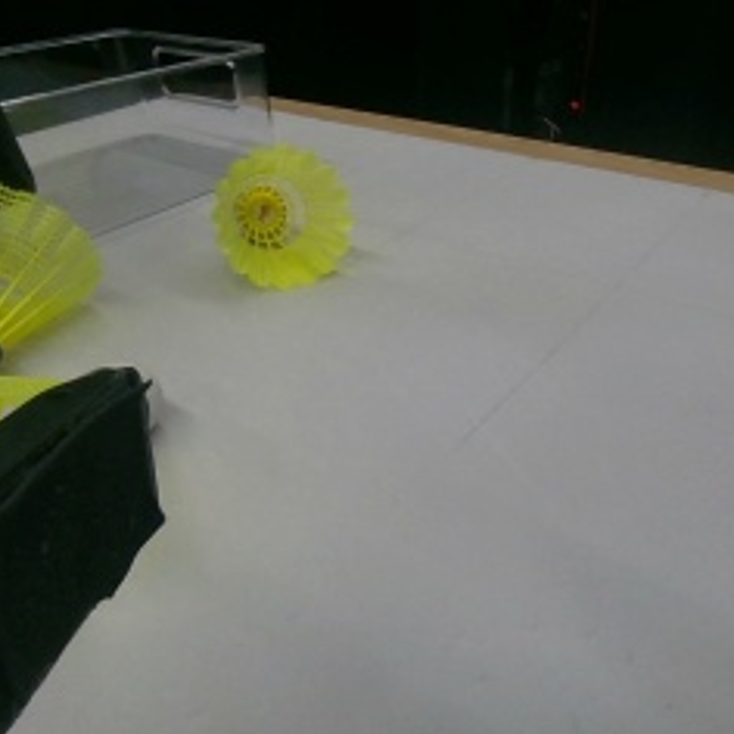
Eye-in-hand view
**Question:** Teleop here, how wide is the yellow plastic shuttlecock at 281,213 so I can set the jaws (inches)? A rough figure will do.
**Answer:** 2

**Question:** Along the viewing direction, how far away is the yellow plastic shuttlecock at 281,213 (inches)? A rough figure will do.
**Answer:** 13

